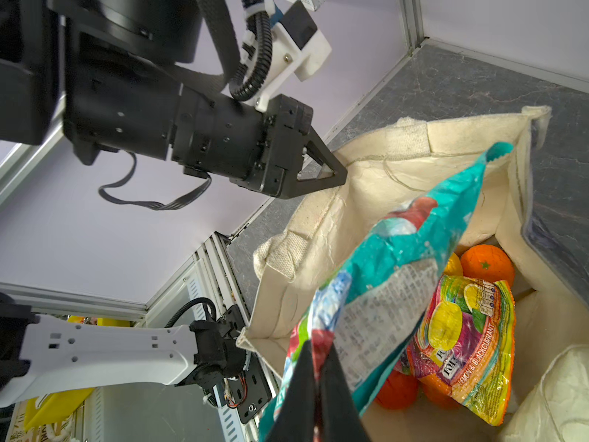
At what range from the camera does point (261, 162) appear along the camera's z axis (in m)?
0.185

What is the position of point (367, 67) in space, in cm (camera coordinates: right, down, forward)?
(19.2, -37.4, 61.6)

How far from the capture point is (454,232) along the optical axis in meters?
0.106

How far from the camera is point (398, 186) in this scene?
239 millimetres

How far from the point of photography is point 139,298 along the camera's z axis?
0.730 metres

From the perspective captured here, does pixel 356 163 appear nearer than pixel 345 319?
No

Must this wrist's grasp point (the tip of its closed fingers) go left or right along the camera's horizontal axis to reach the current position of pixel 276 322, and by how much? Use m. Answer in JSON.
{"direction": "left", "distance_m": 0.022}

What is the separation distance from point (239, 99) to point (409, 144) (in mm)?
140

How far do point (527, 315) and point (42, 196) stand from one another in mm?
776

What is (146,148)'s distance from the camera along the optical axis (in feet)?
0.546

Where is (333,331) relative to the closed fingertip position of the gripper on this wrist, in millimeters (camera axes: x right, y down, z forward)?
(5, -13, -14)

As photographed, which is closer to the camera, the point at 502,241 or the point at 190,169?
the point at 190,169

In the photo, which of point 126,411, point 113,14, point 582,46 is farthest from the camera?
point 126,411

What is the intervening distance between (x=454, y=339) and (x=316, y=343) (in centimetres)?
25.4

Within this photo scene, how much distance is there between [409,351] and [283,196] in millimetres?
226

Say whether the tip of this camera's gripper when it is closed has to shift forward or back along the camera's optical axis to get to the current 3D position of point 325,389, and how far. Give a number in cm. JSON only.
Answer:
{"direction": "back", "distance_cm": 2.7}

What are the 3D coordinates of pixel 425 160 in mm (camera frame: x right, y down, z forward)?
(113, -48, 202)

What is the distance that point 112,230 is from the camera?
573mm

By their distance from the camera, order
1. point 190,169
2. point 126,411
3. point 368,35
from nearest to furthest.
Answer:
point 190,169 < point 368,35 < point 126,411

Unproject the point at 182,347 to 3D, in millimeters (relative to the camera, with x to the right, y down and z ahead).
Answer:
(-158, 169, 377)

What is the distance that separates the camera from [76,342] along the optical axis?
293 millimetres

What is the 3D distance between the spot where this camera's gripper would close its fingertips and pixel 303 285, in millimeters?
144

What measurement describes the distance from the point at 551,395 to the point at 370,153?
0.722 feet

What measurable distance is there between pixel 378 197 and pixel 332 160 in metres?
0.071

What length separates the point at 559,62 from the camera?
38.4 centimetres

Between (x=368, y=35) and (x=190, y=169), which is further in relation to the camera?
(x=368, y=35)

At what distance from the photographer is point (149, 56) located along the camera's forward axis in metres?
0.139
